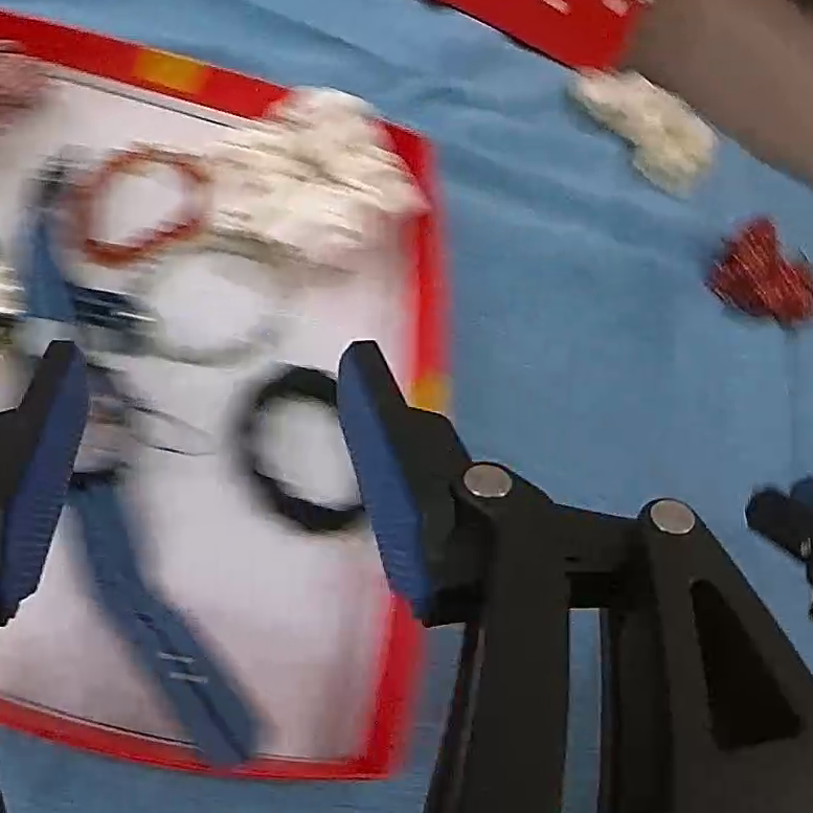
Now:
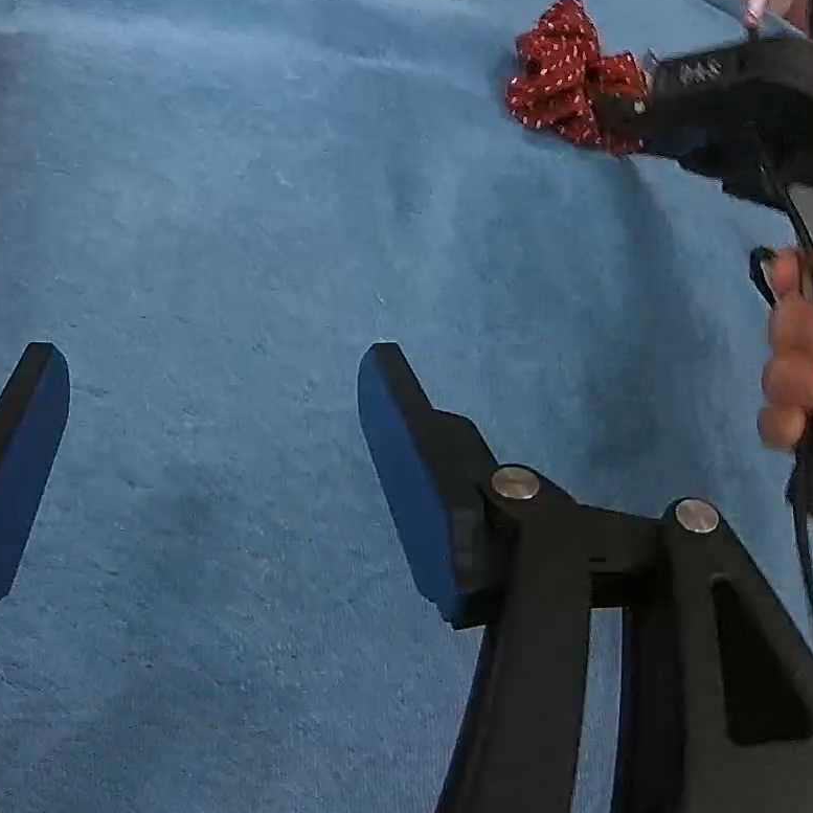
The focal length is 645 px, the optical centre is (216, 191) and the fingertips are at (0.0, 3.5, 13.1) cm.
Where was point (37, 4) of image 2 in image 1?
[448, 180]
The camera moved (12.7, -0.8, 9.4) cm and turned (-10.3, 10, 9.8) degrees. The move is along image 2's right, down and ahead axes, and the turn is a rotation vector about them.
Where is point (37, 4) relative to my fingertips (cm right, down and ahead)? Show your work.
Same point in image 1: (448, 180)
Lens distortion: too large to triangulate
Estimated depth ≈ 23.9 cm
Right of the camera ≈ -7.0 cm
Down from the camera ≈ -7.3 cm
From the fingertips = (right, down, depth) − fingertips = (-7.0, -7.3, 23.9) − (0.0, 3.5, 13.1) = (-7.0, -10.8, 10.8) cm
Between the fingers? no
